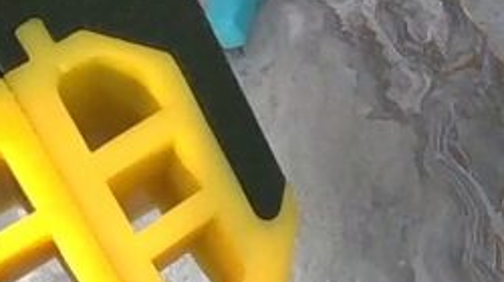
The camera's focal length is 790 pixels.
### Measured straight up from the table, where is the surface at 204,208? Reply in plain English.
Relative to the table, the height of the surface at 204,208 is 19.9 cm.

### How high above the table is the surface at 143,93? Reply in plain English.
Measured up from the table, the surface at 143,93 is at 20.8 cm.

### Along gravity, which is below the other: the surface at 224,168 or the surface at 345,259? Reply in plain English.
The one that's lower is the surface at 345,259.

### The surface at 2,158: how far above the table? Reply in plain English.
The surface at 2,158 is 21.1 cm above the table.

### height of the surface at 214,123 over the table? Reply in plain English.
Measured up from the table, the surface at 214,123 is at 20.5 cm.

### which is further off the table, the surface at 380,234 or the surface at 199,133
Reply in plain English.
The one that's higher is the surface at 199,133.

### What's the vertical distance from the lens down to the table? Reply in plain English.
The camera is 28.3 cm above the table.

